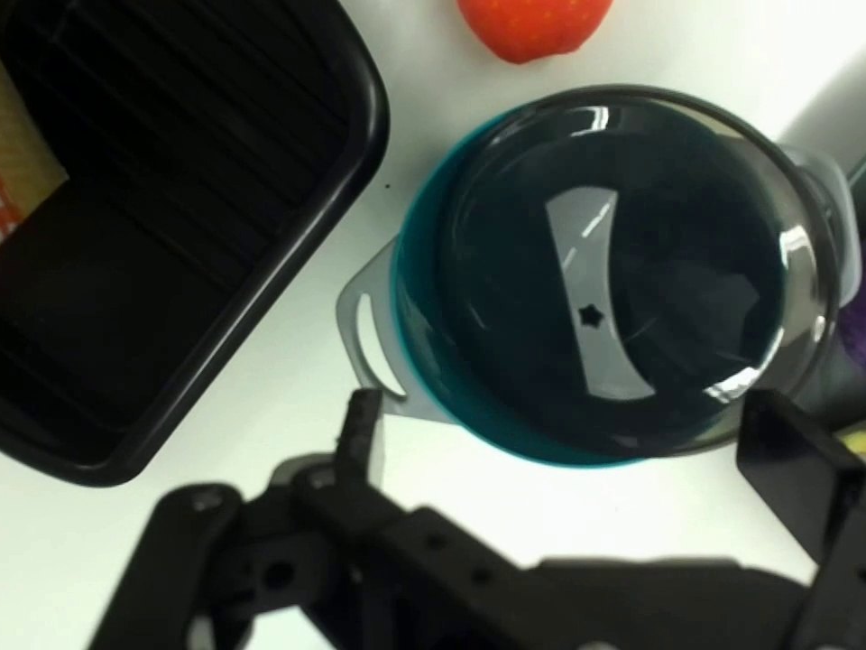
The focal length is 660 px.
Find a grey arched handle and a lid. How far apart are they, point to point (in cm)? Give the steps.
Grey arched handle: at (409, 404), depth ≈ 21.5 cm
Lid: at (638, 264), depth ≈ 17.6 cm
Difference across the image ≈ 7.5 cm
Depth difference = 21.5 - 17.6 = 3.9 cm
Total distance = sqrt(difference across the image^2 + depth difference^2) = sqrt(7.5^2 + 3.9^2) = 8.5 cm
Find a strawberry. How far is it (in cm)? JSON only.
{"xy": [529, 30], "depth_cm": 21.2}
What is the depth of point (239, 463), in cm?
32.9
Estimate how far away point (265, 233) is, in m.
0.284
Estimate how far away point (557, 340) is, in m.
0.187
